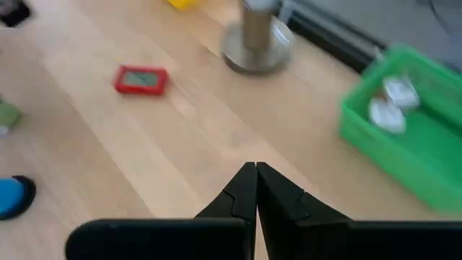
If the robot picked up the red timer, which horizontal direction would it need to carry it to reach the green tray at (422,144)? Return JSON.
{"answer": "right"}
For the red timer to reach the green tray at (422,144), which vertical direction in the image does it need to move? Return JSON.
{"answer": "down"}
